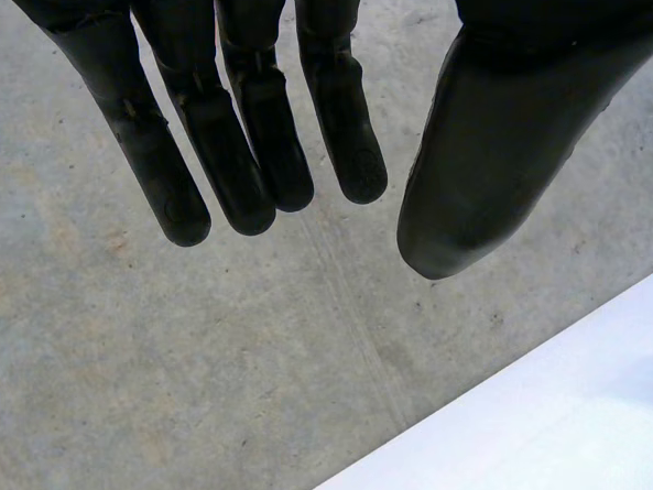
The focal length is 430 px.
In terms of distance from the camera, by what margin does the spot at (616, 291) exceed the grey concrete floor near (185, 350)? 7.9 inches
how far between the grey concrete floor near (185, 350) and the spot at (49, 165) 11.5 inches
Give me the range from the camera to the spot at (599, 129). 31.1 inches
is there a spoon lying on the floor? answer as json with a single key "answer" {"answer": "no"}
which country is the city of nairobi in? kenya
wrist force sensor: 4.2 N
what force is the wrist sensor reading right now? 4.2 N
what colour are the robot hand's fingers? the fingers are black.
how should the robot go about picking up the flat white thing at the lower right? come in slowly and grip it gently by its edge so it doesn't get scuffed or bent.
